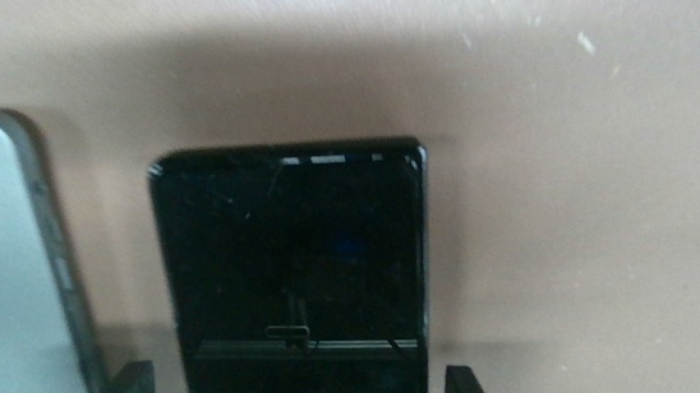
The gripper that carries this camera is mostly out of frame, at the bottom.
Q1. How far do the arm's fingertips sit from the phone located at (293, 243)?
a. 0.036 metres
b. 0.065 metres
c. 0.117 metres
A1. b.

